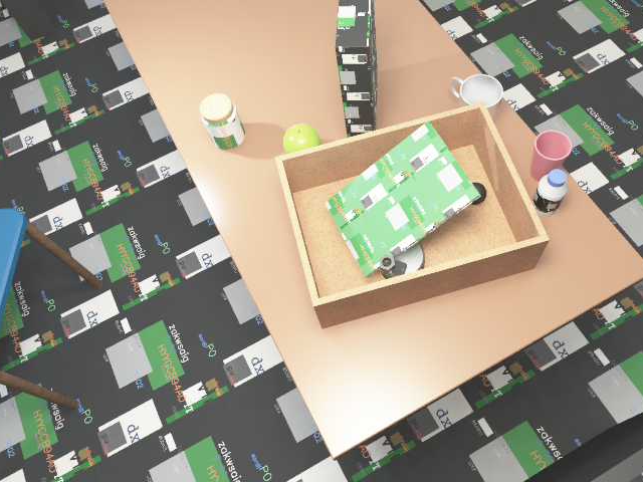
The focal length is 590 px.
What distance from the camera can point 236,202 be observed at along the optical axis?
1.191 meters

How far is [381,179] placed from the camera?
1.065 metres

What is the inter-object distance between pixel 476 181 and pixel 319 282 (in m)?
0.367

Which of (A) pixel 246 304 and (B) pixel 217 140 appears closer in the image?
(B) pixel 217 140

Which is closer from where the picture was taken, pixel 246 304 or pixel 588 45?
pixel 246 304

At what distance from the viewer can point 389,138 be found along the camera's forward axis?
3.593 ft

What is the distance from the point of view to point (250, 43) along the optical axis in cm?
137.6

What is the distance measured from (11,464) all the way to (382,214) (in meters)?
1.372

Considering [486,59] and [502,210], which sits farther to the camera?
[486,59]

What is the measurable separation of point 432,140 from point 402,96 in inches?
10.64

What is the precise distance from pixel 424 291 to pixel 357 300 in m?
0.127

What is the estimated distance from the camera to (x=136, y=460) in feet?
5.521

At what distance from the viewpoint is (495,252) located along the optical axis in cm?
95.0

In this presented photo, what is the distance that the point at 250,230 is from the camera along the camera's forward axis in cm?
115.9

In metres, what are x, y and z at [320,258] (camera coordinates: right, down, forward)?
(-0.001, 0.033, 1.112)

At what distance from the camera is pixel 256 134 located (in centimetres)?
126.0

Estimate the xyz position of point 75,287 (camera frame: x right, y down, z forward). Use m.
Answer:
(-0.790, 0.151, 1.945)
